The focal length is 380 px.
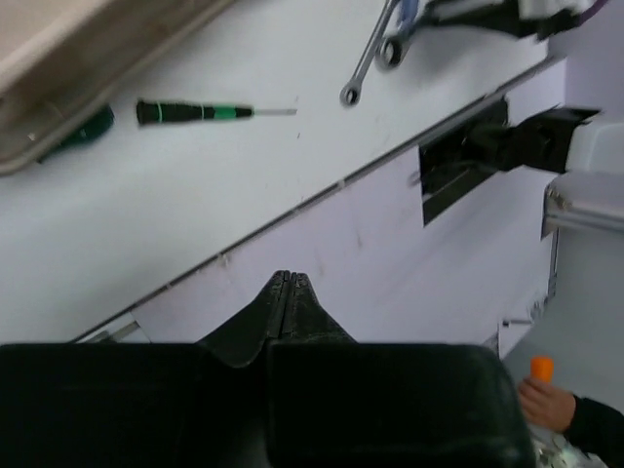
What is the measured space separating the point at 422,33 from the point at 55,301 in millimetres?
466

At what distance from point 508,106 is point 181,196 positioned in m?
0.521

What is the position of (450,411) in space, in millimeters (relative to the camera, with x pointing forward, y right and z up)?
(30, 12, -14)

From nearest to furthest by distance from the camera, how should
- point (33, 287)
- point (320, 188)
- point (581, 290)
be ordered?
point (33, 287)
point (320, 188)
point (581, 290)

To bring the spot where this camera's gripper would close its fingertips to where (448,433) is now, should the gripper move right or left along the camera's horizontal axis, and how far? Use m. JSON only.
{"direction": "right", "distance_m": 0.017}

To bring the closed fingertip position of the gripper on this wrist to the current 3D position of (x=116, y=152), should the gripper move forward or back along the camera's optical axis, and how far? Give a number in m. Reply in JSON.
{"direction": "forward", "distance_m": 0.144}

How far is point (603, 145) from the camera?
0.396 m

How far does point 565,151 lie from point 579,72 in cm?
34.1

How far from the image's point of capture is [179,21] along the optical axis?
0.288m

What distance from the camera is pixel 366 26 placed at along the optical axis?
396 mm

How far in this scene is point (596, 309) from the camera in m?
0.876

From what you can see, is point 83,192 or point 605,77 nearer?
point 83,192

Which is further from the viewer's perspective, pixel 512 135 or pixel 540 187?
pixel 540 187

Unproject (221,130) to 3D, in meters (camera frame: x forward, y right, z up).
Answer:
(0.338, -0.073, 0.095)

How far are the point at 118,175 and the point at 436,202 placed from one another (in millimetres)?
423

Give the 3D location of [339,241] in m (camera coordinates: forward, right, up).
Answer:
(0.458, 0.042, -0.004)

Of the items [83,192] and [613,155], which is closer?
[83,192]

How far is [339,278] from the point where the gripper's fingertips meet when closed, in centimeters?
33.2

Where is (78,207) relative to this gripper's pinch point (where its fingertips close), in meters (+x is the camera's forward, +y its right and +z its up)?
(0.139, -0.167, 0.040)

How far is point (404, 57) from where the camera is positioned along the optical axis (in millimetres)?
439

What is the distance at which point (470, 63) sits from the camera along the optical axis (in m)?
0.513

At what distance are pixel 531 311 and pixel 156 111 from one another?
0.945 m

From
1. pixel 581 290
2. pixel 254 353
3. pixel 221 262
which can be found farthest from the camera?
pixel 581 290

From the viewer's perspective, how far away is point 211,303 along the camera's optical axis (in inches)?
14.83

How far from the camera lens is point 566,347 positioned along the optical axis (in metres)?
0.976

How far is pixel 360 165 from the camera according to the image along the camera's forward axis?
44.7 cm

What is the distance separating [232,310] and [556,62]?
2.193 ft
